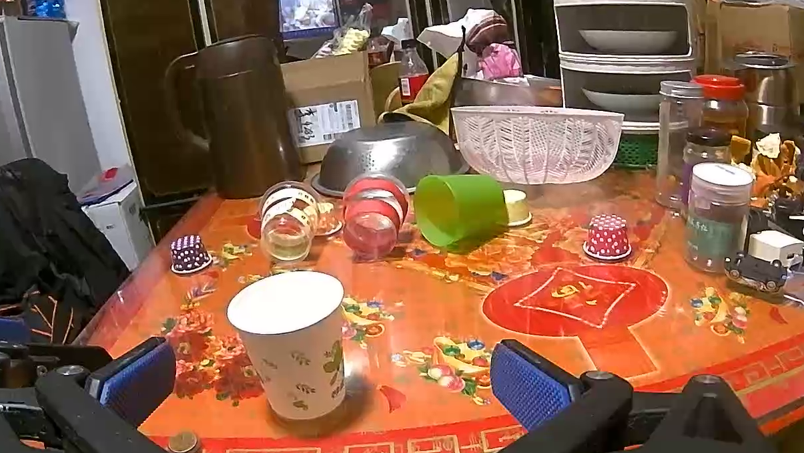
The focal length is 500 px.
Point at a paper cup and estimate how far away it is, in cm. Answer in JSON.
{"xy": [286, 319], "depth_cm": 27.0}
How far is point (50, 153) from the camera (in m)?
1.466
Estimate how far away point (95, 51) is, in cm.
175.8
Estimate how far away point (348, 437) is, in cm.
28.3
